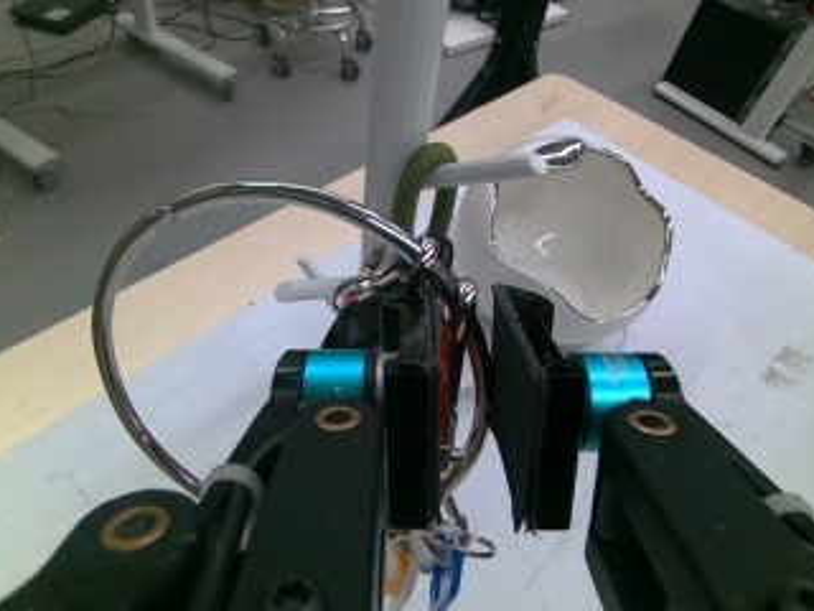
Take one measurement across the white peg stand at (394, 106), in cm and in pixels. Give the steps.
Real span ≈ 1.9 cm
Edge pixels: (371, 105), (434, 109)
Span in pixels = √((434 − 371)² + (109 − 105)²) = 63 px
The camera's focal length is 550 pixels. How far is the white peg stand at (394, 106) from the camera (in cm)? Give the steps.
Depth = focal length × real span ÷ span in pixels = 550 × 1.9 ÷ 63 = 16.6 cm
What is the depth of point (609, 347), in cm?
37.9
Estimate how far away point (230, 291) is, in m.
0.401
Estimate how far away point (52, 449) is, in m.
0.299
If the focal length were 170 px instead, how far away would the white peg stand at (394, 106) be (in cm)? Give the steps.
Depth = focal length × real span ÷ span in pixels = 170 × 1.9 ÷ 63 = 5.1 cm
